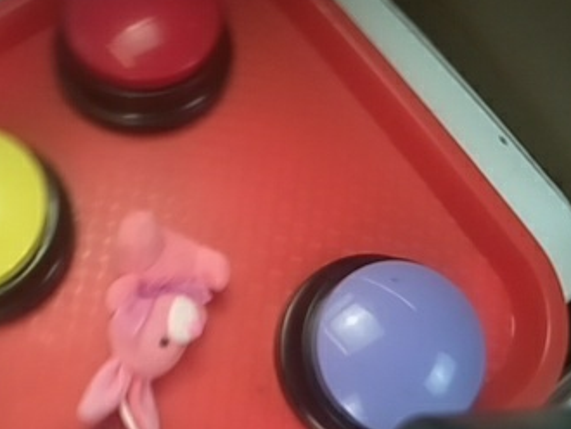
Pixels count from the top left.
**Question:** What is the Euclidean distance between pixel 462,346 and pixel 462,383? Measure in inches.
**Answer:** That's roughly 0.6 inches.

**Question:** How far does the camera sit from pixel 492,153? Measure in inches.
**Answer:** 12.5 inches from the camera.

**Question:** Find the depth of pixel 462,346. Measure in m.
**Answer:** Depth: 0.235 metres.

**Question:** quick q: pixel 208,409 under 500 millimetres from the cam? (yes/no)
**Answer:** Yes

